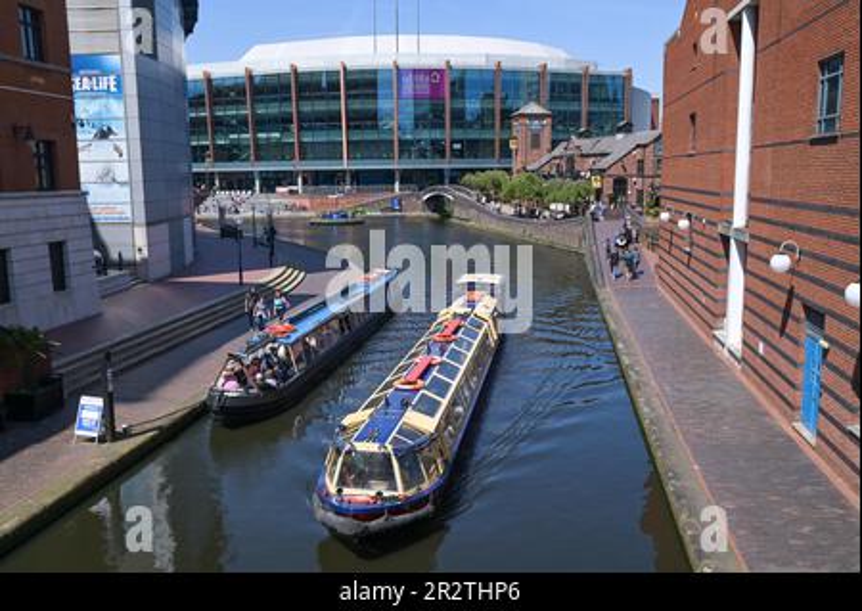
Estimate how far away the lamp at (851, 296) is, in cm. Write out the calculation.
Edge pixels: (857, 281), (857, 308)
Real span ≈ 34.9 cm
Apparent span = 308 − 281 = 27 px
Focal length ≈ 810 px
Distance = focal length × real span / apparent span = 810 × 34.9 / 27 = 1047.0 cm
